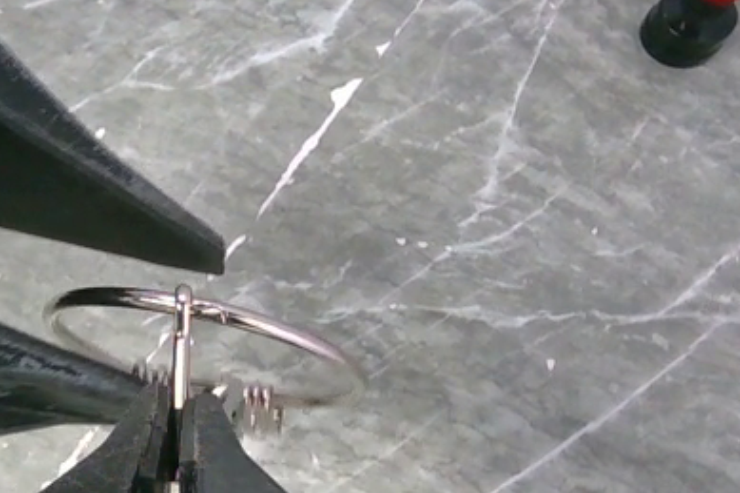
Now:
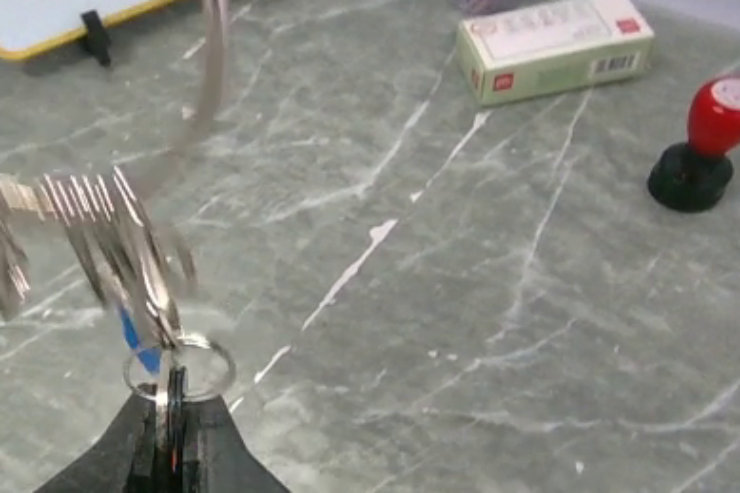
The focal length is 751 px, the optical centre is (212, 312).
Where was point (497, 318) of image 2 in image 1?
[470, 198]
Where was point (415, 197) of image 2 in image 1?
[382, 49]
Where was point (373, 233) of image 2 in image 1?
[335, 95]
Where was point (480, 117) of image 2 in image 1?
out of view
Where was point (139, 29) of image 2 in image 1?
out of view
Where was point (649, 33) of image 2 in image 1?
out of view
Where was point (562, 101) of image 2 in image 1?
out of view
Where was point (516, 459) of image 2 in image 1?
[486, 358]
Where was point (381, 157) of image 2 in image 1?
out of view
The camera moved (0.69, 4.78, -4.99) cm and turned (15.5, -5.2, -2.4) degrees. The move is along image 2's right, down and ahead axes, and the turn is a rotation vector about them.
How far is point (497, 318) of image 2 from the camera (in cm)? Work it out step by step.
In image 1: (470, 198)
Lens distortion: small
Without the rotation = (470, 198) rotated by (-15.5, 5.2, 2.4) degrees = (549, 415)
Parallax in y = 415 - 318 = 97 px
Pixels from centre = 415 - 312 = 103 px
Depth = (focal length * move down - pixels from centre * move ahead) / parallax = (751 * 4.78 - 103 * (-4.99)) / 97 = (3589.78 - (-513.97)) / 97 = 4103.75 / 97 = 42.3 cm
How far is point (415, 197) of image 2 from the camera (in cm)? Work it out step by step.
In image 1: (382, 49)
Lens distortion: small
Without the rotation = (382, 49) rotated by (-15.5, 5.2, 2.4) degrees = (451, 267)
Parallax in y = 267 - 197 = 70 px
Pixels from centre = 267 - 312 = -45 px
Depth = (focal length * move down - pixels from centre * move ahead) / parallax = (751 * 4.78 - (-45) * (-4.99)) / 70 = (3589.78 - 224.55) / 70 = 3365.23 / 70 = 48.1 cm
